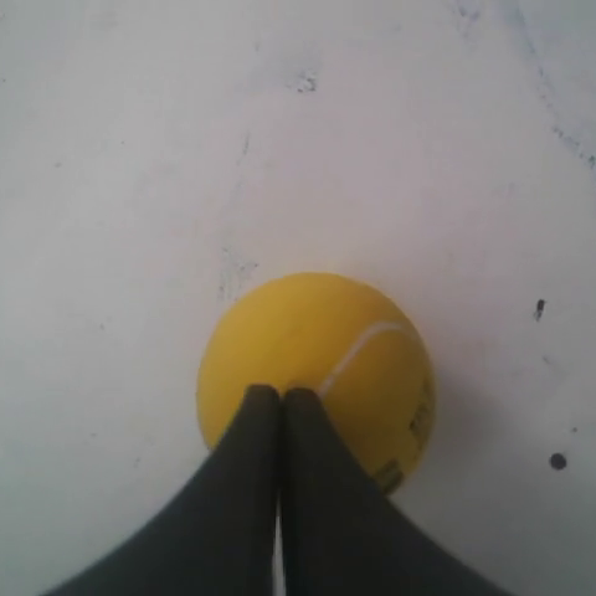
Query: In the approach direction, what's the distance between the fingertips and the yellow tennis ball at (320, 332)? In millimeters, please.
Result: 18
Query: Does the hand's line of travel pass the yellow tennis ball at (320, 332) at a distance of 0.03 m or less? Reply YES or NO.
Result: YES
